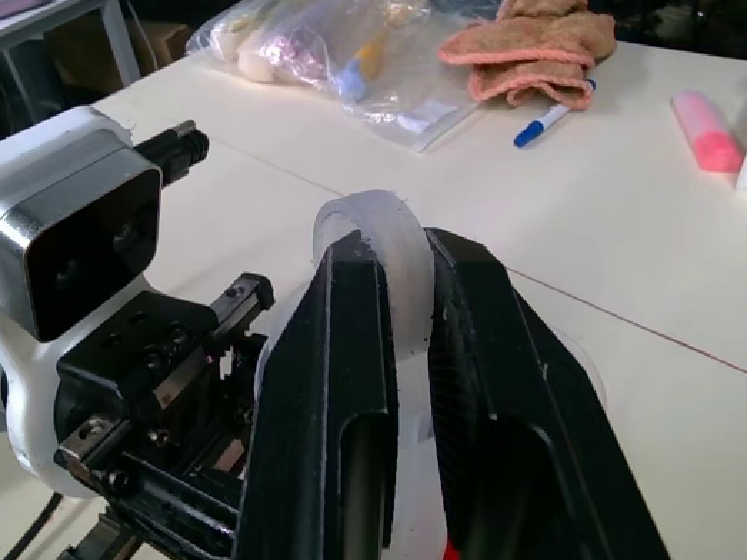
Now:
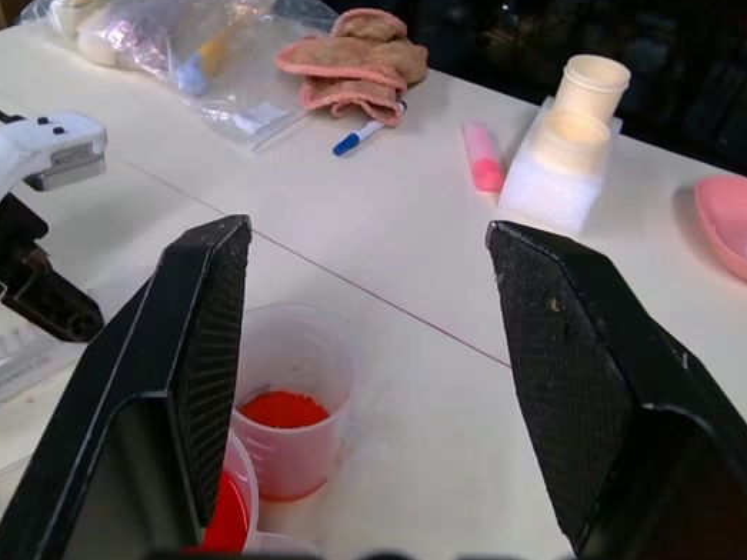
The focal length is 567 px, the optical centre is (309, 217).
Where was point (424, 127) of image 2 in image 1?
[620, 106]
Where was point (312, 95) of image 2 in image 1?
[482, 85]
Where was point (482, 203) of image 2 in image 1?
[711, 186]
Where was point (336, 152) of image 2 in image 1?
[517, 143]
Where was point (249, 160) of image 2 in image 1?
[419, 161]
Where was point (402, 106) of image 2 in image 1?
[590, 85]
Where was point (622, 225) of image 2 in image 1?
out of view
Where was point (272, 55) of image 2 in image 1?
[433, 49]
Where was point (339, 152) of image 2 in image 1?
[520, 143]
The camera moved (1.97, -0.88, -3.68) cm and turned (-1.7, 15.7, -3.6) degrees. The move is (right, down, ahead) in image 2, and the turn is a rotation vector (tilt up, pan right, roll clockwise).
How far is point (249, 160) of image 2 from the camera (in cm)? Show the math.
Same point in image 1: (419, 161)
Lens distortion: small
With the camera's turn undone = (419, 161) rotated by (1.7, -15.7, 3.6) degrees = (266, 147)
Parallax in x = 266 − 249 = 17 px
Pixels from centre = 266 − 309 = -43 px
Depth = (focal length × move right − pixels from centre × move ahead) / parallax = (567 × 1.97 − (-43) × (-3.68)) / 17 = (1116.99 − 158.24) / 17 = 958.75 / 17 = 56.4 cm
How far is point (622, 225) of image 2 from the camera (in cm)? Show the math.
Same point in image 1: out of view, so can't triangulate
Estimated depth ≈ 51.0 cm
